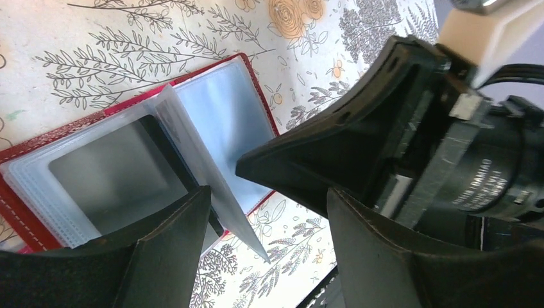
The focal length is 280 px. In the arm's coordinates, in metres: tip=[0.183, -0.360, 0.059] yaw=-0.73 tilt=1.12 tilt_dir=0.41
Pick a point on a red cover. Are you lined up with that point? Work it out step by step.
Red cover: pixel (40, 240)
Spot straight below the gripper: (219, 188)
Gap right in the image ≈ -0.094 m
Gap up in the image ≈ -0.022 m
Image right, in the arm's axes = (cos(yaw), sin(yaw)) = (cos(-0.73), sin(-0.73)) = (0.745, -0.667)
Image up, in the arm's axes = (-sin(yaw), cos(yaw)) = (0.667, 0.745)
Move = gap right × image right + gap up × image up = -0.094 × (0.745, -0.667) + (-0.022) × (0.667, 0.745) = (-0.085, 0.046) m
New position = tip + move = (0.183, -0.360) + (-0.085, 0.046) = (0.098, -0.314) m
Distance to move = √((-0.085)² + 0.046²) = 0.097 m
Lined up (within 0.02 m)? 0.097 ≥ 0.02, so no
